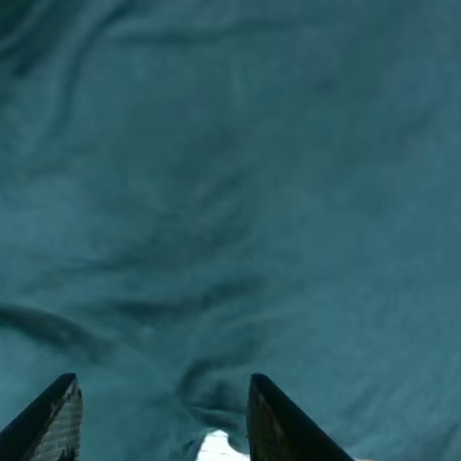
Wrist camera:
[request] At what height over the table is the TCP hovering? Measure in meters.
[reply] 0.097
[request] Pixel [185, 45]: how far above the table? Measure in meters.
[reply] 0.000
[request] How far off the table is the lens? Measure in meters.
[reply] 0.167
